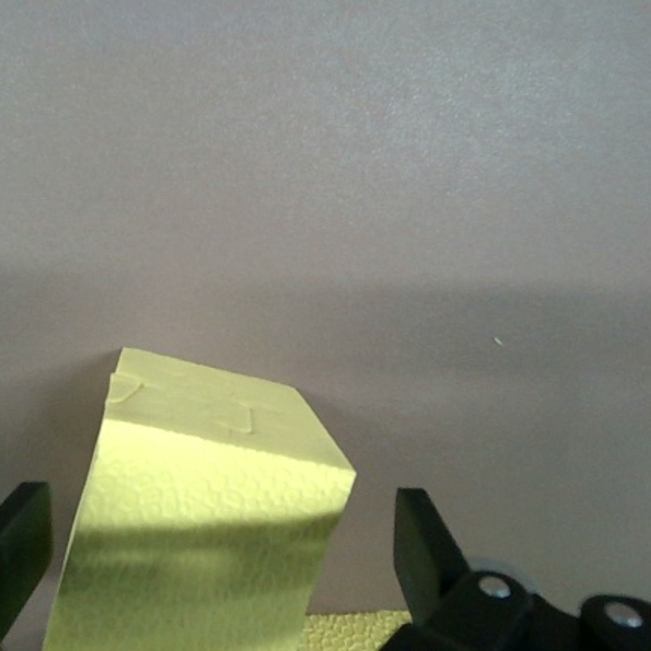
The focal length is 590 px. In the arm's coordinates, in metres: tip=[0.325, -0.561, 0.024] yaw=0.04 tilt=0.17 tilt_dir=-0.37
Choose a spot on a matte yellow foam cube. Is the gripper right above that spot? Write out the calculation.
Matte yellow foam cube: pixel (217, 485)
Going straight down, the gripper lands at: (224, 516)
Error right in the picture ~ -0.004 m
Error up in the picture ~ 0.024 m
Picture right, in the arm's axes = (cos(yaw), sin(yaw)) = (cos(0.04), sin(0.04)) = (0.999, 0.040)
Picture up, in the arm's axes = (-sin(yaw), cos(yaw)) = (-0.040, 0.999)
Move = error right * picture right + error up * picture up = -0.004 * (0.999, 0.040) + 0.024 * (-0.040, 0.999) = (-0.005, 0.024) m
Goal = tip + move = (0.325, -0.561) + (-0.005, 0.024) = (0.320, -0.537) m
Distance to move = sqrt((-0.005)**2 + 0.024**2) = 0.025 m
Lined up (within 0.02 m)? 0.025 >= 0.02, so no
